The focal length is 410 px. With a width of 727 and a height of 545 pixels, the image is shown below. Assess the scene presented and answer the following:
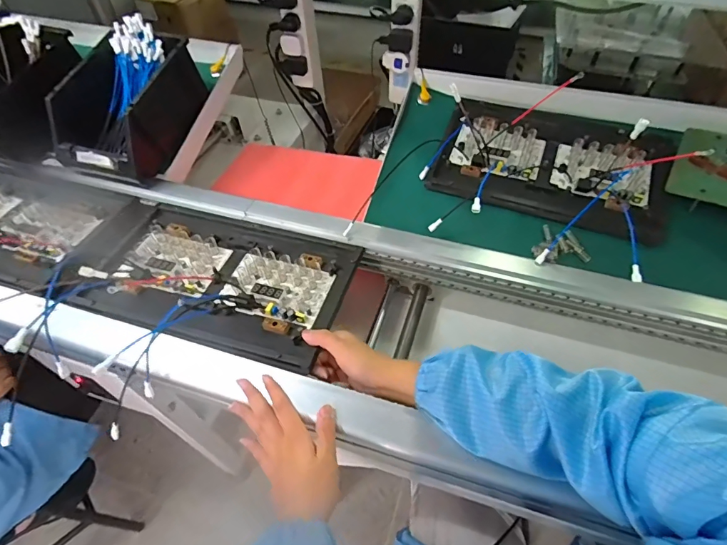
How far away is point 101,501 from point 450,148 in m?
1.230

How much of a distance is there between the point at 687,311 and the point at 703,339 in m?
0.047

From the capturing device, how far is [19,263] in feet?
1.979

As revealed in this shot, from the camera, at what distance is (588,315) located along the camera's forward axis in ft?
1.768

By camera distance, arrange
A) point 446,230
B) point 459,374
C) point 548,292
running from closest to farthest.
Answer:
point 459,374 → point 548,292 → point 446,230

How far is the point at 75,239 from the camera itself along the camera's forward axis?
0.634m

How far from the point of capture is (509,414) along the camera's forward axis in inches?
15.12

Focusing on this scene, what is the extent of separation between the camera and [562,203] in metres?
0.580

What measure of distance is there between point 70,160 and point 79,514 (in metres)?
0.760

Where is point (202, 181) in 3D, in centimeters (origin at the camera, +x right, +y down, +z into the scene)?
(-34.5, -19.6, 90.9)

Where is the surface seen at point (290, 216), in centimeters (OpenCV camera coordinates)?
(-10.8, -8.5, 63.4)

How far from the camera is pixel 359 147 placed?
4.907 feet

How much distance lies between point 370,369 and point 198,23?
2246 millimetres

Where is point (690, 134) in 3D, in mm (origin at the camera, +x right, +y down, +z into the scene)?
(497, -209, 597)

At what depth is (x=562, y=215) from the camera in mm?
571

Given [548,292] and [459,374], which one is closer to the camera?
[459,374]

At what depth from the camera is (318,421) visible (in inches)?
16.76

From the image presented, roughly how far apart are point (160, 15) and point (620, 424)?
2404 millimetres

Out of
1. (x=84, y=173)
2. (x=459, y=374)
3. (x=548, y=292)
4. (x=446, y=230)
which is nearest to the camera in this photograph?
(x=459, y=374)

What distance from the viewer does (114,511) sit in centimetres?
109.3

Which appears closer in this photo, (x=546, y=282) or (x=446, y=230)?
(x=546, y=282)

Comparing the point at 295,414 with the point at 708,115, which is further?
the point at 708,115

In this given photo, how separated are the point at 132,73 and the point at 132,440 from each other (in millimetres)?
968
